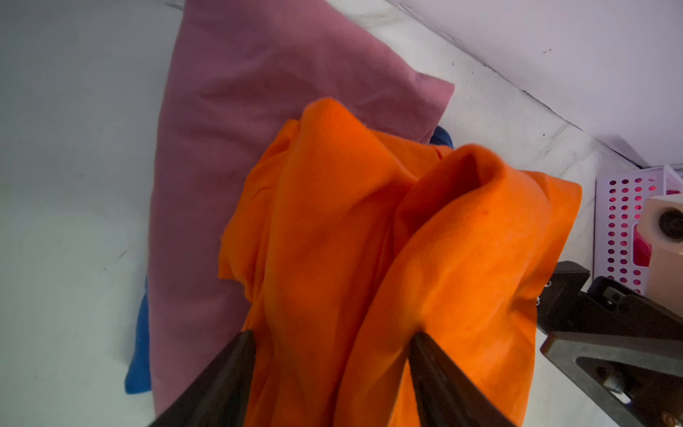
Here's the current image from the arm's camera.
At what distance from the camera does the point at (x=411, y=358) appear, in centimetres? I'd estimate 9.0cm.
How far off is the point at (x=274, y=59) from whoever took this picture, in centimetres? Roughly 11.0cm from the viewpoint.
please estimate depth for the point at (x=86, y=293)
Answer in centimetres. It's roughly 13.3cm from the lens.
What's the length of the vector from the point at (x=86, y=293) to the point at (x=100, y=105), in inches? Around 4.0in.
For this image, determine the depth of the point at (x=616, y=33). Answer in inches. The depth is 9.6in.
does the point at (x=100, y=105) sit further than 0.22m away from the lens No.
